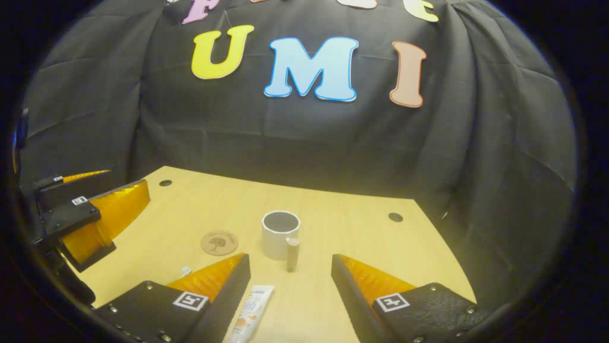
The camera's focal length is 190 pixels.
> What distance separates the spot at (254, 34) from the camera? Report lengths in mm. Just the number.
581
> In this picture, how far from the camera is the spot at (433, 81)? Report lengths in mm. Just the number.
549
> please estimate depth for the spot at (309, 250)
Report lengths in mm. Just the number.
404
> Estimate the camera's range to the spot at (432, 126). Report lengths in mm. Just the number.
617
